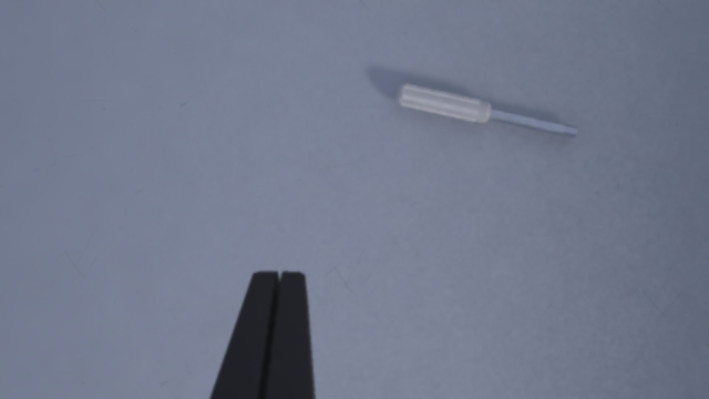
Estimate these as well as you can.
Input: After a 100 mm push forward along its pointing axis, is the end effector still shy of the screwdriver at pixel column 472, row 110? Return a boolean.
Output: True
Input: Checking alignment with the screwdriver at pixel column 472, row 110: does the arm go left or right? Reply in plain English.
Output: The screwdriver at pixel column 472, row 110 lies to the gripper's right.
